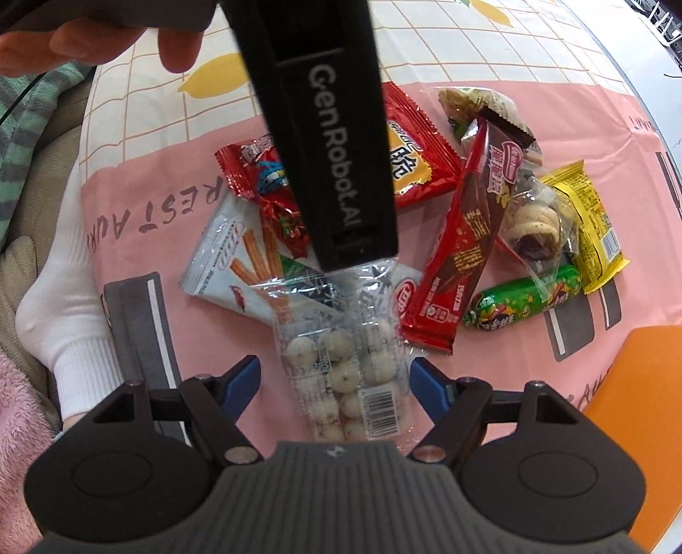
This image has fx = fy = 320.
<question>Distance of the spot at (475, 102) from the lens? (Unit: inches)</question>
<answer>5.9 inches</answer>
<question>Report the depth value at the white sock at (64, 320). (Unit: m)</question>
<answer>0.178 metres</answer>
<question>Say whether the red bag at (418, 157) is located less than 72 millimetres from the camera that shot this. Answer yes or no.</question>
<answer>no</answer>
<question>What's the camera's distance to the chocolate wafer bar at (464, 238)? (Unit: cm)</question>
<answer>14.1 centimetres</answer>
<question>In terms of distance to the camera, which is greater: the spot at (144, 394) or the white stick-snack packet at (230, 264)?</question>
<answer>the white stick-snack packet at (230, 264)</answer>
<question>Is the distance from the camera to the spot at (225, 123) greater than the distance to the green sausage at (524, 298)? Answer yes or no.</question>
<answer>yes</answer>
